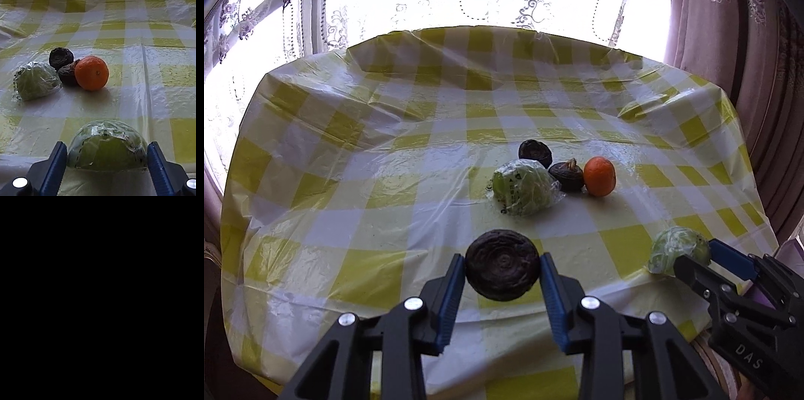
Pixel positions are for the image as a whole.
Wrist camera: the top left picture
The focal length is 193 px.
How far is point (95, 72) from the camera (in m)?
0.220
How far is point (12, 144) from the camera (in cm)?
18.2
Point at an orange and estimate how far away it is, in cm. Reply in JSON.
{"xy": [91, 72], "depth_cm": 22.0}
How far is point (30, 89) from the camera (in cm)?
22.8
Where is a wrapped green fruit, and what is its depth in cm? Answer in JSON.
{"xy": [107, 150], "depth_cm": 10.7}
